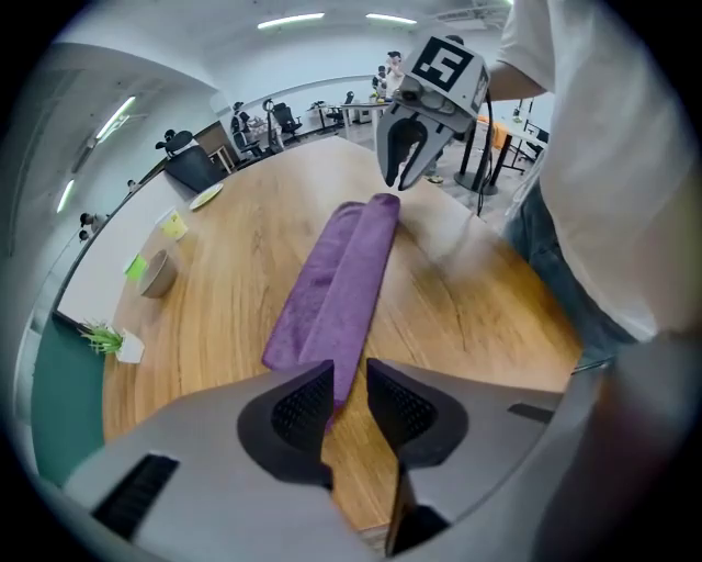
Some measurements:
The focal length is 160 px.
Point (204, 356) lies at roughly 164 millimetres from the camera.
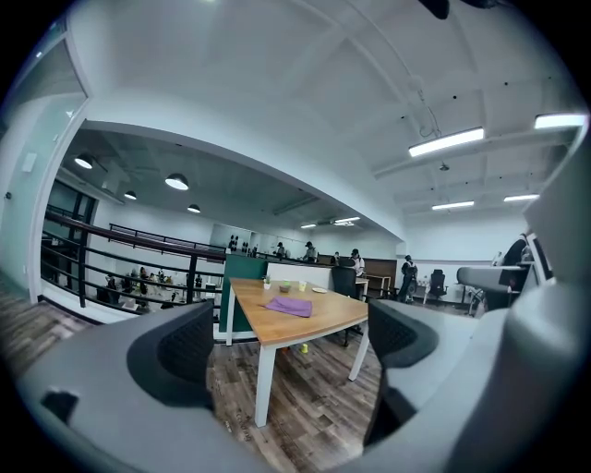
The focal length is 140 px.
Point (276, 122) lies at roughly 1782 millimetres from the camera.
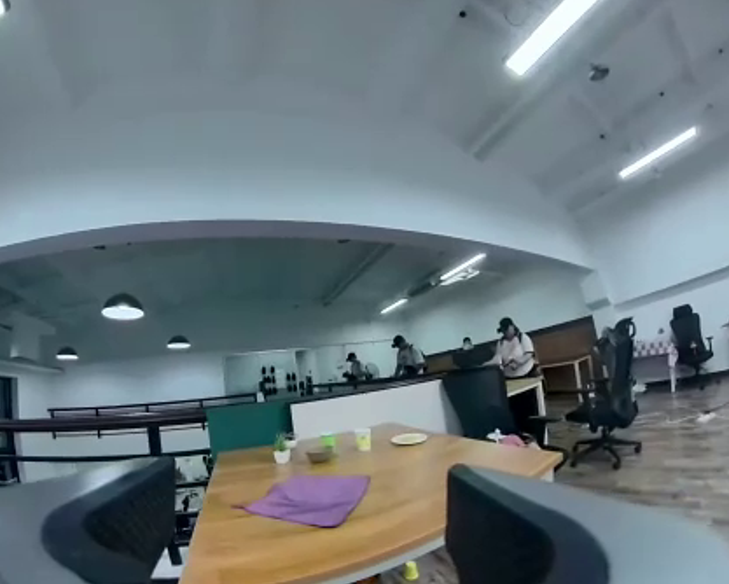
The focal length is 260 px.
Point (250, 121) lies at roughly 2001 millimetres from the camera.
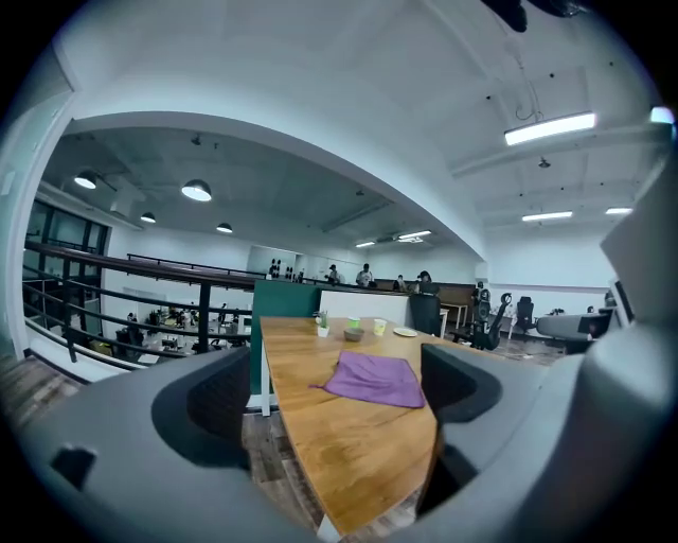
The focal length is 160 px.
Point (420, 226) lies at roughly 5147 millimetres from the camera.
